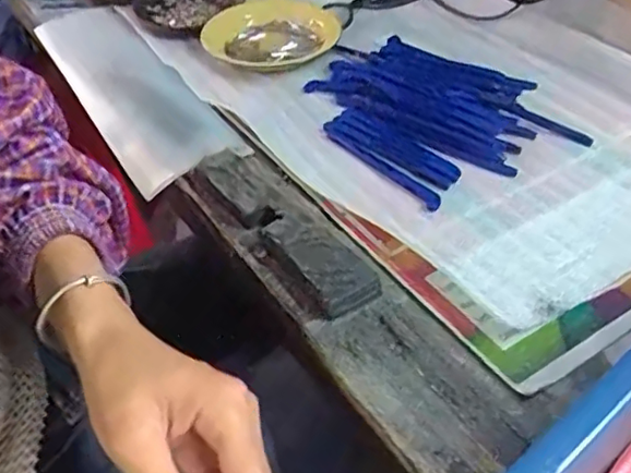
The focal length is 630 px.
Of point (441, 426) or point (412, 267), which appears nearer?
point (441, 426)

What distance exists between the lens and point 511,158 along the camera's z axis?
491mm

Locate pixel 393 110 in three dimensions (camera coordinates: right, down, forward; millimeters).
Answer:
(65, -104, 530)

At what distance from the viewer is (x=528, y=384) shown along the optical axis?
34.8 cm

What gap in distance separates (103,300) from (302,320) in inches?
4.68

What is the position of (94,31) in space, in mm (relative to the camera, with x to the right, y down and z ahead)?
(-228, -212, 662)

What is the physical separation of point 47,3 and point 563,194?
58.3 cm

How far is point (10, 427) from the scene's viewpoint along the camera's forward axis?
0.354 metres

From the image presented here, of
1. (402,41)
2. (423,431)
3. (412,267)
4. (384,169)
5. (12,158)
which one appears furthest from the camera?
(402,41)

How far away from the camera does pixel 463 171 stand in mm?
483

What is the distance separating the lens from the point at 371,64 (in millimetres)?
580

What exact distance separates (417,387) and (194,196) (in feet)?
0.724

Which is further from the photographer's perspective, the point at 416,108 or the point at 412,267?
the point at 416,108

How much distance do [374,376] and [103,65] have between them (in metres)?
0.433

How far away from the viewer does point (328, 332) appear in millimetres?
376

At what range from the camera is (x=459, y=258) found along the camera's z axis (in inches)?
16.23

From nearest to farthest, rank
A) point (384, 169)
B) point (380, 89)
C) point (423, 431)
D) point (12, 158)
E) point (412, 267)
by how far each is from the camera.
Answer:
point (423, 431)
point (12, 158)
point (412, 267)
point (384, 169)
point (380, 89)

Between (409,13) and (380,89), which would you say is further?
(409,13)

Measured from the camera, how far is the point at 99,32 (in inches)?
25.94

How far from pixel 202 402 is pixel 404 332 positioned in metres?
0.151

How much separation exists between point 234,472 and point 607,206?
33.1 centimetres

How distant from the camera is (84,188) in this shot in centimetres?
37.6

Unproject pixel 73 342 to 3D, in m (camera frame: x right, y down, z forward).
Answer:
(-0.115, 0.051, 0.299)
